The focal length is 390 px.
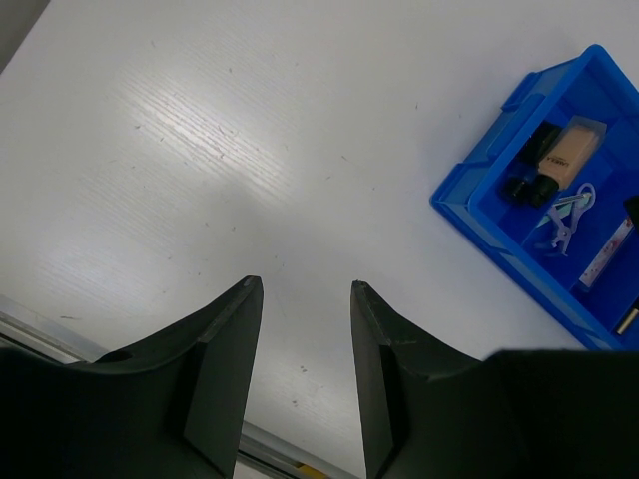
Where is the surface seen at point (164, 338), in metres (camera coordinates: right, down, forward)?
(-0.034, 0.021, 0.087)

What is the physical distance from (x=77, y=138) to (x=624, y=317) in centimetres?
65.2

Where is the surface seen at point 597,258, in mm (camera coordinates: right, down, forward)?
(338, 19, 471)

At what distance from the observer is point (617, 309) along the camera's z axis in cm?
44.7

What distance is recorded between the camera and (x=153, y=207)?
0.38 m

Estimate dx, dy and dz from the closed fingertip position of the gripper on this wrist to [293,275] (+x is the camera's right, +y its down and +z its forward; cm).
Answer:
(-2.2, 1.8, 26.7)

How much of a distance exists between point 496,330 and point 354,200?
246mm

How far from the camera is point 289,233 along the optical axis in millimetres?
408

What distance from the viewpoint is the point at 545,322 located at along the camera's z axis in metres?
0.49

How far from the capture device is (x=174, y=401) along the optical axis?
0.213 feet

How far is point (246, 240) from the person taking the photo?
400 millimetres

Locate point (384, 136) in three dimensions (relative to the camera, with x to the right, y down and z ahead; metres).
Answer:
(0.069, -0.113, 0.412)

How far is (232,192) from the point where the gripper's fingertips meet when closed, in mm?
262

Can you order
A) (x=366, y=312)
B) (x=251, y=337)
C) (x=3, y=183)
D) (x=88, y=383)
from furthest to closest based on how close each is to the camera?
(x=3, y=183) → (x=251, y=337) → (x=366, y=312) → (x=88, y=383)

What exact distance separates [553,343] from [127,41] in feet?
1.94

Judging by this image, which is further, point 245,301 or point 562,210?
point 562,210

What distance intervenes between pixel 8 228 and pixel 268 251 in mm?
238

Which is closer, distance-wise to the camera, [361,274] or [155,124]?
[155,124]

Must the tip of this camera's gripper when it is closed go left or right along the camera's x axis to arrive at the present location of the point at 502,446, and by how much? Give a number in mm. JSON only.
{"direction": "right", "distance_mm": 22}

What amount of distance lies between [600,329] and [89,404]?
48.6 cm

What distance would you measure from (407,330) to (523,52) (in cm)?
45.7

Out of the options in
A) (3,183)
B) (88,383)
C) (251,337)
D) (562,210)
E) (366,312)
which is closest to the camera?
(88,383)

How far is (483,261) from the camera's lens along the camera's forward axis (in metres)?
0.46

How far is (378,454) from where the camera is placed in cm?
8.2

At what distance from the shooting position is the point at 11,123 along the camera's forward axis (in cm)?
34.2

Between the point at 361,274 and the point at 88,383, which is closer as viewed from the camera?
the point at 88,383

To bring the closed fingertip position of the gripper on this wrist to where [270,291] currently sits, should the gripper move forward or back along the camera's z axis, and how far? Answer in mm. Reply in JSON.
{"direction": "forward", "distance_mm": 265}
